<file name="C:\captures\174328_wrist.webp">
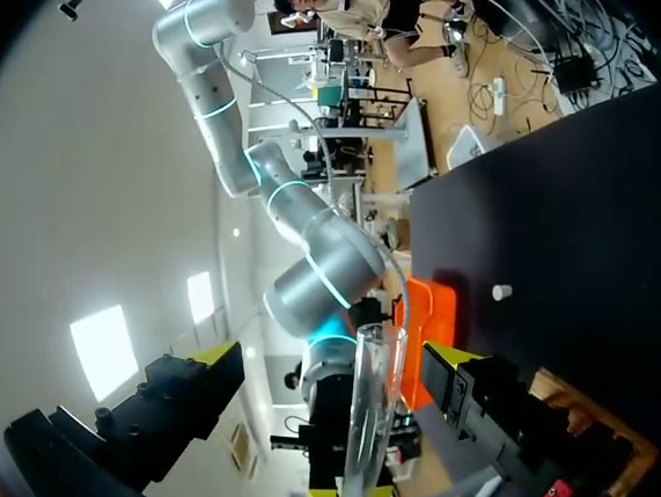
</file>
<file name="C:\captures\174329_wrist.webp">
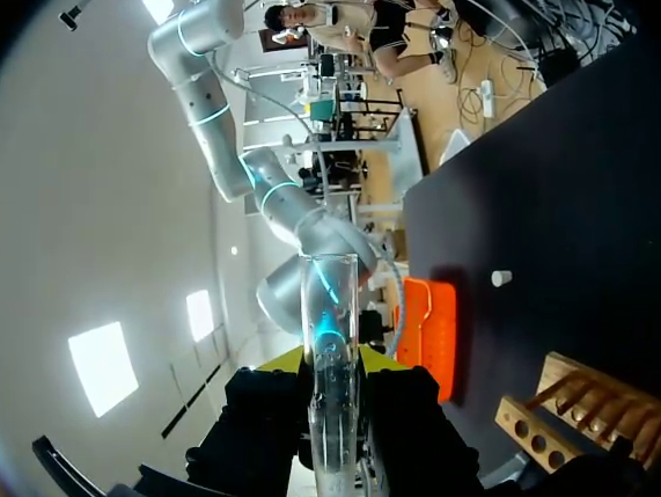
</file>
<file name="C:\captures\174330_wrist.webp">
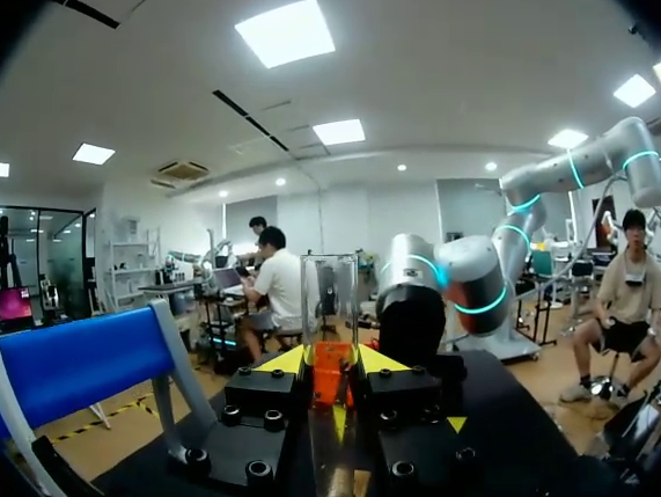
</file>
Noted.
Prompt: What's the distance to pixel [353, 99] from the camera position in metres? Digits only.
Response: 2.25

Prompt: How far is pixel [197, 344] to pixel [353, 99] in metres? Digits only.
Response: 3.28

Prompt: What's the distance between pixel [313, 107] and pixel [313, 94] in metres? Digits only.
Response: 0.24

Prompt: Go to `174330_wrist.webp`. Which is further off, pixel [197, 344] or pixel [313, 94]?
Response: pixel [197, 344]

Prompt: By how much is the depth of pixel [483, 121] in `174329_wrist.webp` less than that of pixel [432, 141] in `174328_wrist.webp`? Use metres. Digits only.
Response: 0.77

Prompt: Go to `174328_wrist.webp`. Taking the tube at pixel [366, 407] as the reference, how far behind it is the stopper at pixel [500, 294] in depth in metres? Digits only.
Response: 0.19

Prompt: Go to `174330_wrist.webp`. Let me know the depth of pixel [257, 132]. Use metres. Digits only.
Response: 2.81

